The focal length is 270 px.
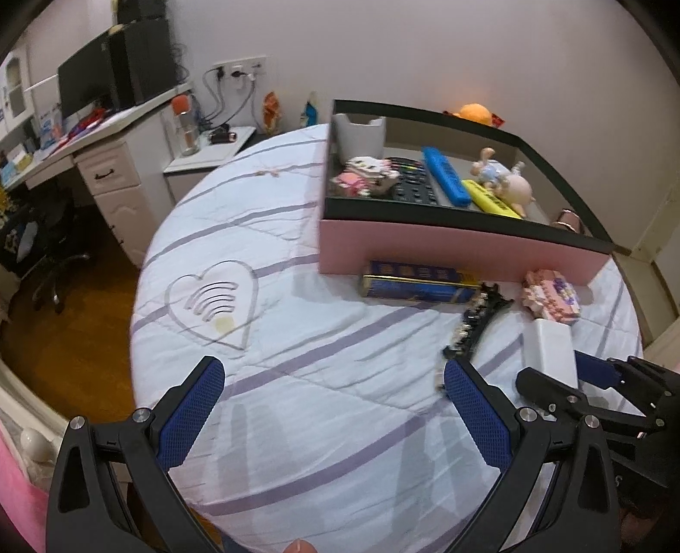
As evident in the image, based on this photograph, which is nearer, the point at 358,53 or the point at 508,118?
the point at 358,53

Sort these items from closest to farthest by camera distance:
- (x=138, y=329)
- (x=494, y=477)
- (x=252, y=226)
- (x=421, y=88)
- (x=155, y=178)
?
(x=494, y=477)
(x=138, y=329)
(x=252, y=226)
(x=155, y=178)
(x=421, y=88)

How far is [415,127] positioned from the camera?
0.303 m

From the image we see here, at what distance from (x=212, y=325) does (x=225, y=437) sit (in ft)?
0.219

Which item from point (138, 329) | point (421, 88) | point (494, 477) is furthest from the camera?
point (421, 88)

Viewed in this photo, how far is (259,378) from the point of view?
12.8 cm

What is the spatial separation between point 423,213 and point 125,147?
0.943 meters

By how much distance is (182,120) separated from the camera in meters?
0.756

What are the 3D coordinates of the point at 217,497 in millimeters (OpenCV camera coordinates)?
(-60, 109, 86)

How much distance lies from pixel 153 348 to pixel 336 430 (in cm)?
12.1

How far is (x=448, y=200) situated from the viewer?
0.242m

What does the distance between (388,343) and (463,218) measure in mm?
86

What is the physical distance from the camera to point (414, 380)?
5.26 inches

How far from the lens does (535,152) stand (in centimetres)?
26.2

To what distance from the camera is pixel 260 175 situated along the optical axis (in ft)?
0.826

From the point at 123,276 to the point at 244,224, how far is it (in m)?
1.315

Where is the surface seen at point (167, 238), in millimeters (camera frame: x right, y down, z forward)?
(-146, -33, 191)

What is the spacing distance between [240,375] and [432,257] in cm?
13.6

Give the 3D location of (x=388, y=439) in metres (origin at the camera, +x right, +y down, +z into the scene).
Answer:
(0.025, 0.080, 0.112)

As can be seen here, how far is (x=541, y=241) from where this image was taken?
0.497 ft

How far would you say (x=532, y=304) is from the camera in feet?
0.511

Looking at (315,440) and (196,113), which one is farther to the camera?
(196,113)

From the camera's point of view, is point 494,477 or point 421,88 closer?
point 494,477
